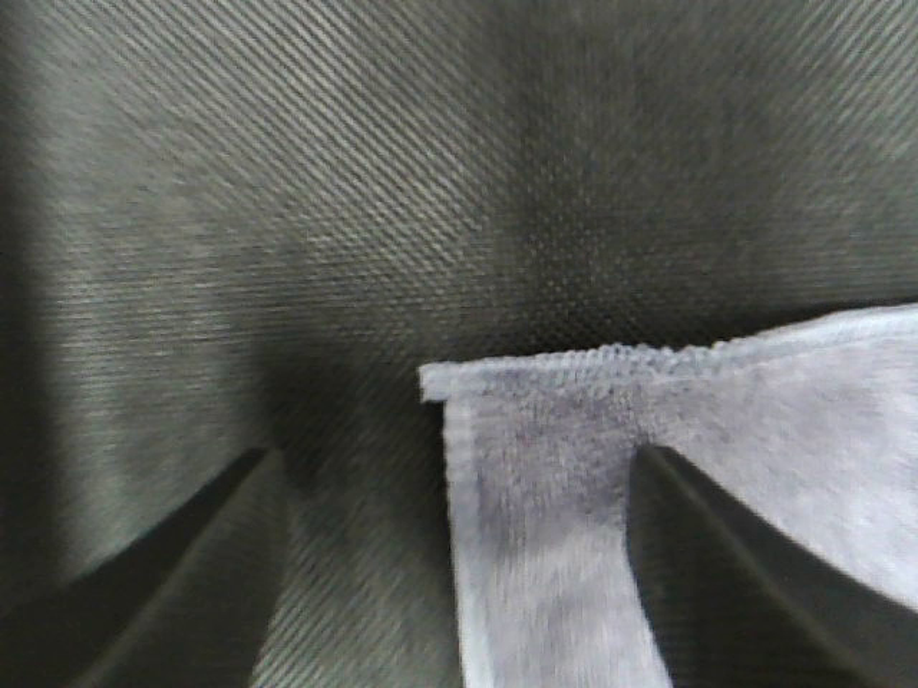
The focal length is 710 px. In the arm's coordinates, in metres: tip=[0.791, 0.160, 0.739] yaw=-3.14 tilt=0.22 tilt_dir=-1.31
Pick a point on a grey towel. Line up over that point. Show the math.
Grey towel: at (798, 416)
Where the gripper would land: (457, 486)
Error right in the picture ≈ 0.058 m
Error up in the picture ≈ 0.016 m
Picture right, in the arm's axes = (cos(yaw), sin(yaw)) = (cos(-3.14), sin(-3.14)) = (-1.000, -0.002)
Picture up, in the arm's axes = (-sin(yaw), cos(yaw)) = (0.002, -1.000)
Move = error right × picture right + error up × picture up = 0.058 × (-1.000, -0.002) + 0.016 × (0.002, -1.000) = (-0.058, -0.016) m
Target = tip + move = (0.791, 0.160) + (-0.058, -0.016) = (0.733, 0.144) m
Distance to move = √((-0.058)² + (-0.016)²) = 0.060 m
Lined up already (within 0.02 m)? 0.060 ≥ 0.02, so no
